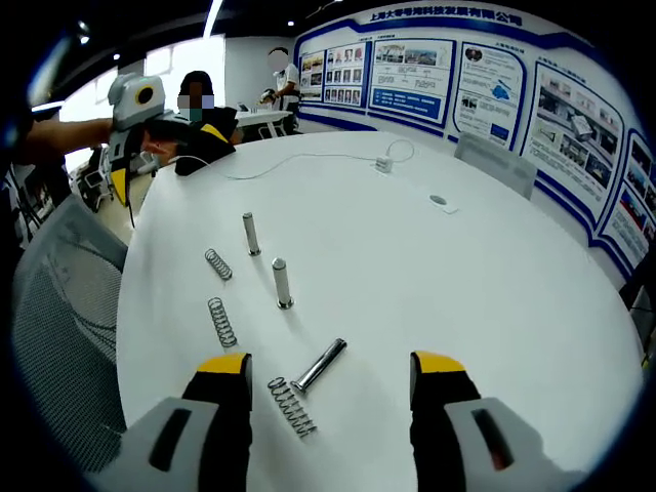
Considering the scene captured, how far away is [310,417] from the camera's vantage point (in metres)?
0.13

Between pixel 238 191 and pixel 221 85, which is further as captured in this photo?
pixel 221 85

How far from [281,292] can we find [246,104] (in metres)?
4.79

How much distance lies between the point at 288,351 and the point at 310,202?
263 mm

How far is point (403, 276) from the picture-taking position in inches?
9.83

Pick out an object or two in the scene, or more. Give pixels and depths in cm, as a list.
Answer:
- spring (290,405): 13.6 cm
- table (349,236): 30.3 cm

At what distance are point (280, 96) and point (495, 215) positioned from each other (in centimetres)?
265.7

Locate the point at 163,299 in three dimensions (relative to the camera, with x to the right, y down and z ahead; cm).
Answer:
(-19.9, 5.4, 19.4)

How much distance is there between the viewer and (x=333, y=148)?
2.206 feet

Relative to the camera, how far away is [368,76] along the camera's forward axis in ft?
7.09

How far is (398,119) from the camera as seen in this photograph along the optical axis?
7.139 ft

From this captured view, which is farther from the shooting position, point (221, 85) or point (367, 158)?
point (221, 85)

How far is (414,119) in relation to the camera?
1.99 m

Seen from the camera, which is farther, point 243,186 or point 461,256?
point 243,186

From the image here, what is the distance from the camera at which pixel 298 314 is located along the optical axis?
20.4cm

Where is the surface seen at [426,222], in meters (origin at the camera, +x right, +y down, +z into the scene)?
(0.165, -0.054, 0.347)

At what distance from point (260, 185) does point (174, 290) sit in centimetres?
28.7

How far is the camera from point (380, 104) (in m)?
2.27
